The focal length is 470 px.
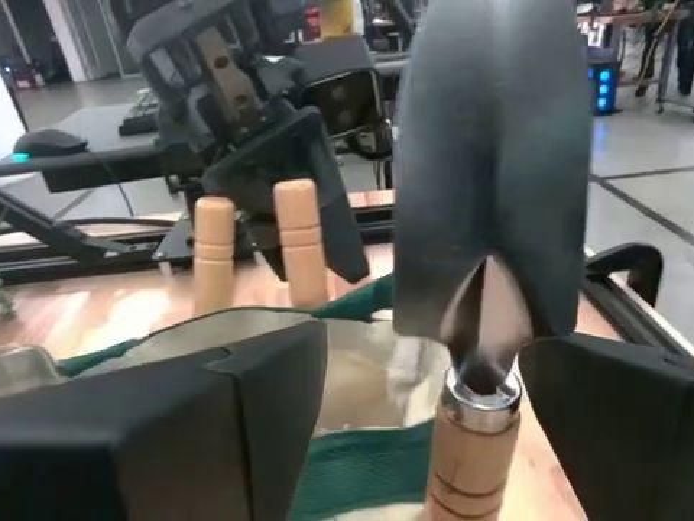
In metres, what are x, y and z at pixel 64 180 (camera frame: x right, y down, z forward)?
(-0.458, -0.131, 0.798)

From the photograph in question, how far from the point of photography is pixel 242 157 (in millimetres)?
265

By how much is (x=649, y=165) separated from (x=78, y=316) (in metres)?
3.41

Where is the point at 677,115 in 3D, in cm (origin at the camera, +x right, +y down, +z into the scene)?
(288.3, -126.9, 387.4)

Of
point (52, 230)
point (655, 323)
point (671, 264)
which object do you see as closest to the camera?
point (655, 323)

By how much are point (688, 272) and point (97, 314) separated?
2.17m

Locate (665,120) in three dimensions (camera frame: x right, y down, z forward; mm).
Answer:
(2714, -1188, 3787)

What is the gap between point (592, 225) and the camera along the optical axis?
2.32 meters

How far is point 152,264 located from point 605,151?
3.51 metres

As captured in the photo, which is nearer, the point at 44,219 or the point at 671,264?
the point at 44,219

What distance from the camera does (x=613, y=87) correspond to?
4.04m

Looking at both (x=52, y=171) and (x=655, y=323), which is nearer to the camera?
(x=655, y=323)

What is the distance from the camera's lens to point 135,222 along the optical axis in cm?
67.6

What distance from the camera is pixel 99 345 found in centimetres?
43.3

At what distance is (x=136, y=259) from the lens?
0.55m

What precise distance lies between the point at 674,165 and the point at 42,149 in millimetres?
3396

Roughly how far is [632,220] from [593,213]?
19.4 cm

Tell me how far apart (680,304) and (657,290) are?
161.7 cm

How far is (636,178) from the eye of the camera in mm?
2779

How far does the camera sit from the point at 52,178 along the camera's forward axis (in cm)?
79.3

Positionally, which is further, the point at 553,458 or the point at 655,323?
the point at 655,323

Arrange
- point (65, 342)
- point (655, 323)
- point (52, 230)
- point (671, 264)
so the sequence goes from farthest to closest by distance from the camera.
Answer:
point (671, 264), point (52, 230), point (65, 342), point (655, 323)

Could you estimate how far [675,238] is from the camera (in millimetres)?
2107
